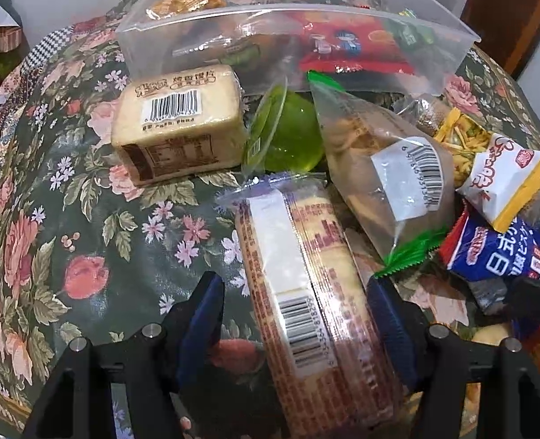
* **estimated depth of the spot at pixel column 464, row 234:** 10.2 cm
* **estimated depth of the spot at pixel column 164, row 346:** 7.1 cm
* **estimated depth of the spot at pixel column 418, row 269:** 12.3 cm
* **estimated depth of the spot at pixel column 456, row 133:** 13.1 cm
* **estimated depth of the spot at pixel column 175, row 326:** 7.9 cm
